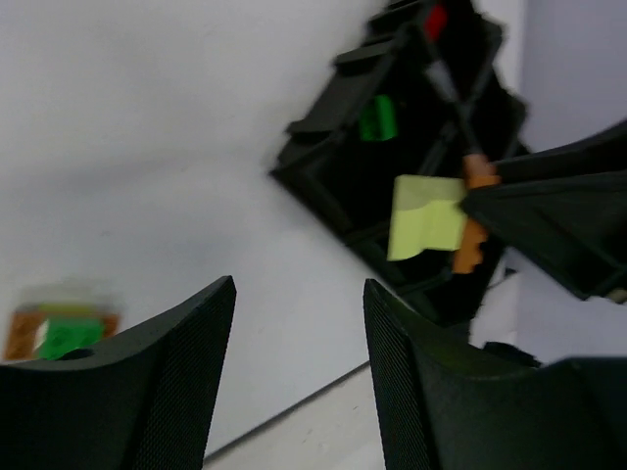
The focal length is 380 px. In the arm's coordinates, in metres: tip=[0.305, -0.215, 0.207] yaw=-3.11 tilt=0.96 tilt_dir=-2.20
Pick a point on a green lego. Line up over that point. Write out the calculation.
Green lego: at (69, 333)
Where the gripper would land: (140, 224)
Gap right in the picture ~ -0.060 m
Gap up in the picture ~ -0.058 m
Picture right, in the arm's axes = (cos(yaw), sin(yaw)) = (cos(-3.11), sin(-3.11)) = (-1.000, -0.032)
Picture up, in the arm's axes = (-sin(yaw), cos(yaw)) = (0.032, -1.000)
Move = gap right * picture right + gap up * picture up = -0.060 * (-1.000, -0.032) + (-0.058) * (0.032, -1.000) = (0.058, 0.060) m
Goal = tip + move = (0.305, -0.215) + (0.058, 0.060) = (0.363, -0.155) m
Length of the move = sqrt(0.058**2 + 0.060**2) = 0.083 m
Lined up before the move (within 0.02 m)? 0.083 >= 0.02, so no
